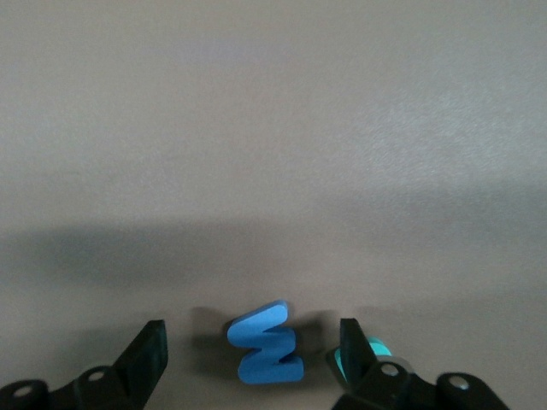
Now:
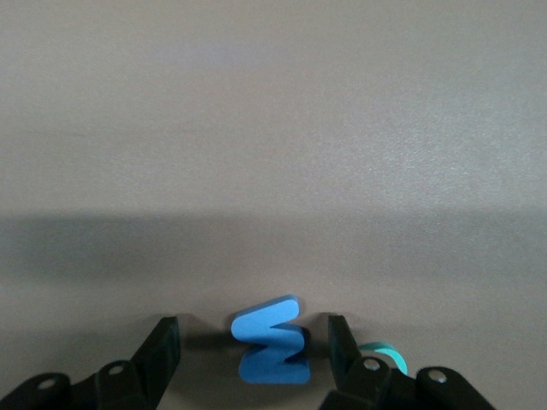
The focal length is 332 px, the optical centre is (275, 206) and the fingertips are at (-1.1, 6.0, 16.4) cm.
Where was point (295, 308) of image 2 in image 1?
[284, 313]
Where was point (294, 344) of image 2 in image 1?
[286, 345]
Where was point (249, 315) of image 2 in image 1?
[242, 321]
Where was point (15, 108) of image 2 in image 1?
[17, 154]
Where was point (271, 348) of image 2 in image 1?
[265, 350]
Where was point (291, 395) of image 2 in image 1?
[289, 392]
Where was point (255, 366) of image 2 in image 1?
[252, 368]
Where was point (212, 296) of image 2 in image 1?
[208, 297]
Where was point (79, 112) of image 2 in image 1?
[72, 151]
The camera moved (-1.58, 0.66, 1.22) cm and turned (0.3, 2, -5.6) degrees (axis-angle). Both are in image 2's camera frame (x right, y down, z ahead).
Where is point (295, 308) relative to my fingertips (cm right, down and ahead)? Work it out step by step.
Match in image 1: (284, 313)
Lens distortion: small
With the camera's turn undone = (284, 313) rotated by (-0.3, -2, 5.6) degrees = (262, 315)
Disparity in x = 262 - 295 = -33 px
Pixels from centre = 262 - 275 = -13 px
Depth = (focal length * move right - pixels from centre * move ahead) / disparity = (332 * (-1.58) - (-13) * 1.22) / (-33) = (-524.56 - (-15.86)) / (-33) = -508.7 / (-33) = 15.4 cm
Right of the camera = (x - centre x) * depth / focal length = (295 - 275) * 15.4 / 332 = 0.9 cm
Down from the camera = (y - centre y) * depth / focal length = (308 - 206) * 15.4 / 332 = 4.7 cm
Offset = (right, down, depth) - fingertips = (0.9, 4.7, 15.4) - (-1.1, 6.0, 16.4) = (2.0, -1.3, -1.0) cm
Between the fingers? maybe
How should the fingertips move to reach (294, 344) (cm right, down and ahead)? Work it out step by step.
Match in image 1: (286, 345)
Lens distortion: small
With the camera's turn undone = (286, 345) rotated by (-0.3, -2, 5.6) degrees = (261, 347)
Disparity in x = 261 - 294 = -33 px
Pixels from centre = 261 - 275 = -14 px
Depth = (focal length * move right - pixels from centre * move ahead) / disparity = (332 * (-1.58) - (-14) * 1.22) / (-33) = (-524.56 - (-17.08)) / (-33) = -507.48 / (-33) = 15.4 cm
Right of the camera = (x - centre x) * depth / focal length = (294 - 275) * 15.4 / 332 = 0.9 cm
Down from the camera = (y - centre y) * depth / focal length = (344 - 206) * 15.4 / 332 = 6.4 cm
Offset = (right, down, depth) - fingertips = (0.9, 6.4, 15.4) - (-1.1, 6.0, 16.4) = (2.0, 0.4, -1.0) cm
Between the fingers? yes
